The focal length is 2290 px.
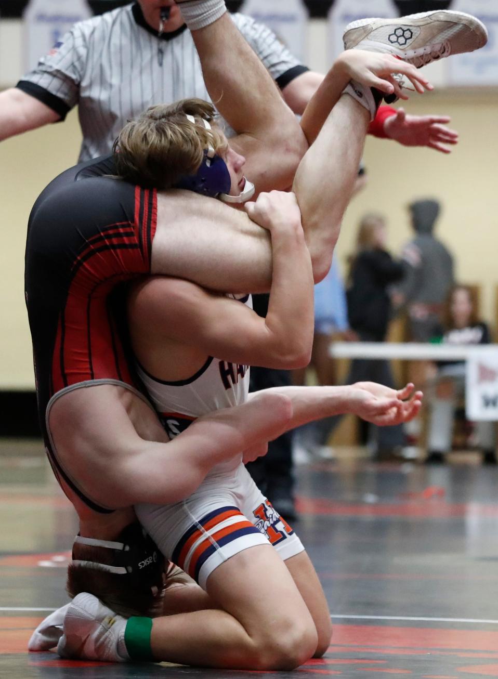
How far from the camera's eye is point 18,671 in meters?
3.90

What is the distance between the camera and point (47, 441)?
4235 millimetres

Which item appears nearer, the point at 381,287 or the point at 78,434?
the point at 78,434

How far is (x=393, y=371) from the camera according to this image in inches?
654

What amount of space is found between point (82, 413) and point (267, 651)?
20.9 inches

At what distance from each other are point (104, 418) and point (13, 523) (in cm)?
443

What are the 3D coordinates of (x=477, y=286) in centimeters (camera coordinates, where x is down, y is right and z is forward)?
(-42, 181, 1812)

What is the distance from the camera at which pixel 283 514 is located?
8.07m

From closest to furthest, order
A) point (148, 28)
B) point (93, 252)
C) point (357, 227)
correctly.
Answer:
point (93, 252), point (148, 28), point (357, 227)

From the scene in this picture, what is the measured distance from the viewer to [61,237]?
399 centimetres

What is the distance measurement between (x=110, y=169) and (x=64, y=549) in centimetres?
298

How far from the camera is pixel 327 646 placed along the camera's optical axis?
14.1 feet

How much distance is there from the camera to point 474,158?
18966 mm

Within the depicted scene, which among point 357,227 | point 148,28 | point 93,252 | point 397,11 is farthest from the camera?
point 357,227

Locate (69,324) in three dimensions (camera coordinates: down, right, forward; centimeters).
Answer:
(-3, -32, 409)

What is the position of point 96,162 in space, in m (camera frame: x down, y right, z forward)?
(-0.34, -0.29, 4.35)

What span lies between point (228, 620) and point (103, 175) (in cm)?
87

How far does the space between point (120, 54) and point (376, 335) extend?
964 cm

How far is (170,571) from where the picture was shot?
4.50 m

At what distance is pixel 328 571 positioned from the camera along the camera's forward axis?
6.30 m

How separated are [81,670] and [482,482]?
795cm

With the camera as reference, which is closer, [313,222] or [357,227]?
[313,222]

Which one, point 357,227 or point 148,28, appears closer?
point 148,28
